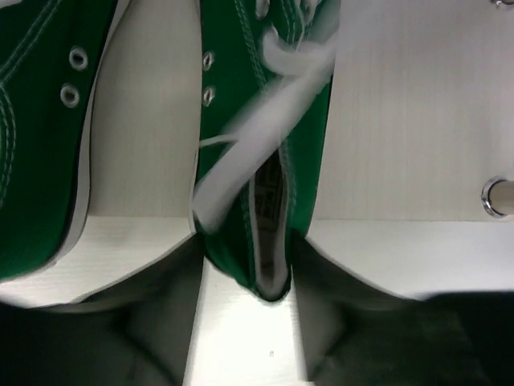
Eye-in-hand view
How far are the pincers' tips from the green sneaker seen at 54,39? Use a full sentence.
The green sneaker seen at 54,39 is located 0.115m from the end effector's fingertips.
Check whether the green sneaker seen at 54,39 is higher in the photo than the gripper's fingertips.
Yes.
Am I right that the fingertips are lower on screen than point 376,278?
No.
